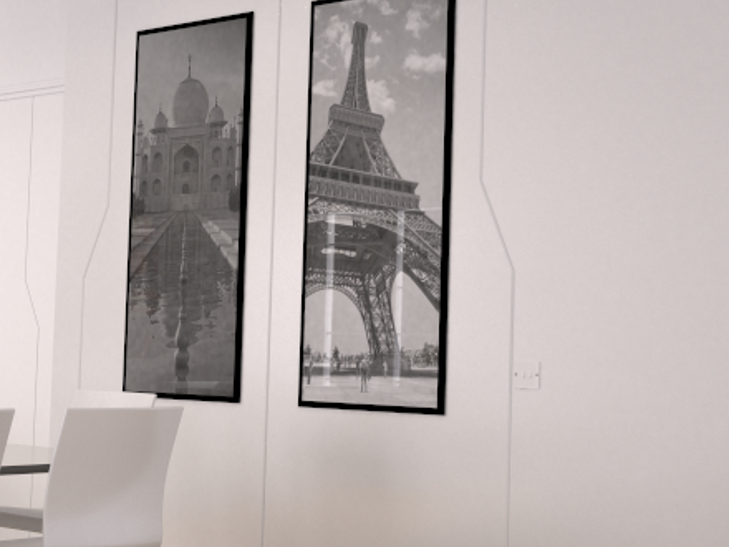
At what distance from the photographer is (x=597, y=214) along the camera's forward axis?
5482 mm

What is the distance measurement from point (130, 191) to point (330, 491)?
1901mm

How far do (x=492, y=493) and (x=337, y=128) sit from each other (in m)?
1.71

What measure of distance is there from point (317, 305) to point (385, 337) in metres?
0.40

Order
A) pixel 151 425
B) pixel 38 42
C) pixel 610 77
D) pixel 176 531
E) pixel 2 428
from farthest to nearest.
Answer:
pixel 38 42 → pixel 176 531 → pixel 610 77 → pixel 151 425 → pixel 2 428

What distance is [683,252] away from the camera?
5248 mm

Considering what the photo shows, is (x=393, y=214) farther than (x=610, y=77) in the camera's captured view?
Yes

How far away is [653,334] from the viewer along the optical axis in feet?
17.4

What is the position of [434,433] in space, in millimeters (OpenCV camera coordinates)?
(283, 642, 5899)

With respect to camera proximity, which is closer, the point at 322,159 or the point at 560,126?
the point at 560,126

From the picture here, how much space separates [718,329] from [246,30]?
2712 millimetres

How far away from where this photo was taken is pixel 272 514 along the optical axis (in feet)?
21.1

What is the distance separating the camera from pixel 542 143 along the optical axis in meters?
5.66

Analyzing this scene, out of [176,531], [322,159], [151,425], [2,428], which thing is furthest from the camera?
[176,531]

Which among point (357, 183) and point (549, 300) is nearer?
point (549, 300)

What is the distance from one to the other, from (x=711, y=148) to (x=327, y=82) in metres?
1.85

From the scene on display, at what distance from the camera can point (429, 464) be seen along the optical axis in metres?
5.91

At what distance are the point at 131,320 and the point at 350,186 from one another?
4.84ft

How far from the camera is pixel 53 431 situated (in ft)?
24.3

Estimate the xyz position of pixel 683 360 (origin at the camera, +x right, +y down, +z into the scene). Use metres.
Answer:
(1.14, 0.31, 5.22)

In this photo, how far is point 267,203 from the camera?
21.6 ft

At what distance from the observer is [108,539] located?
4.55 metres

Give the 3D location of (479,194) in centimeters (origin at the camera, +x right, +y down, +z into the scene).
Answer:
(46, -31, 583)
